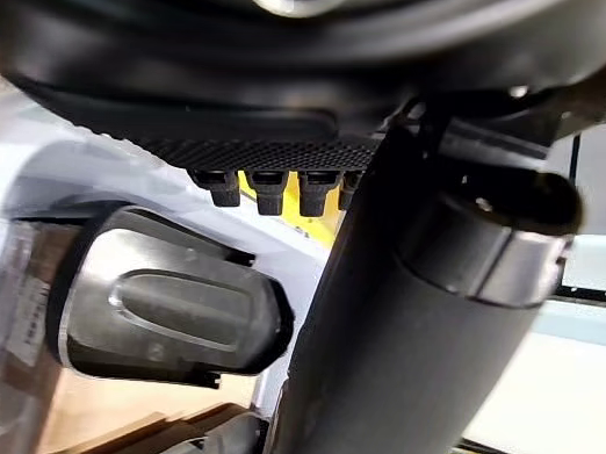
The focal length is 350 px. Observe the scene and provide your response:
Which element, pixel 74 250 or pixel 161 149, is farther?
pixel 74 250

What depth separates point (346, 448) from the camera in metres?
0.064

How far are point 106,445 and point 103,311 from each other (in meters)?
0.107

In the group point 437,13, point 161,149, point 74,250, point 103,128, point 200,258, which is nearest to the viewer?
point 437,13

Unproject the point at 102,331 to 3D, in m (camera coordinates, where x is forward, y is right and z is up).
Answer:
(0.261, -0.152, -0.080)

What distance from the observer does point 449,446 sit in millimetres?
64

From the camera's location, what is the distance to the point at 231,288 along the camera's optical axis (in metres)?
0.344

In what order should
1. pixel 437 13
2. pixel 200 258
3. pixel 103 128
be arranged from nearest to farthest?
1. pixel 437 13
2. pixel 103 128
3. pixel 200 258

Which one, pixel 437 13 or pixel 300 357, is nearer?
pixel 437 13

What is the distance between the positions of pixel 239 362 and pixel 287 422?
324 mm

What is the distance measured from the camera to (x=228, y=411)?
0.377 metres

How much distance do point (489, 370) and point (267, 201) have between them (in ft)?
0.405

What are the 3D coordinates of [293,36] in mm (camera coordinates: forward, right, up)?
(46, -1, 25)

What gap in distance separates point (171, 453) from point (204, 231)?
0.626 feet

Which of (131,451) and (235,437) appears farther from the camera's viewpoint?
(235,437)

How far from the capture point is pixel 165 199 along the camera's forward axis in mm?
249

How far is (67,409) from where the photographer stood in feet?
0.789

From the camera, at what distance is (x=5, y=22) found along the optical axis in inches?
1.80

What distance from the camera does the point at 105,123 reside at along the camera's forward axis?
6.2 centimetres

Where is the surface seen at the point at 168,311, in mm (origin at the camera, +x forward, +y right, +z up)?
(298, -116, -73)

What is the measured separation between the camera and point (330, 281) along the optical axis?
2.42 inches

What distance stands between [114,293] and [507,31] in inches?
11.45

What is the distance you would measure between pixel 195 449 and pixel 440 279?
1.138ft
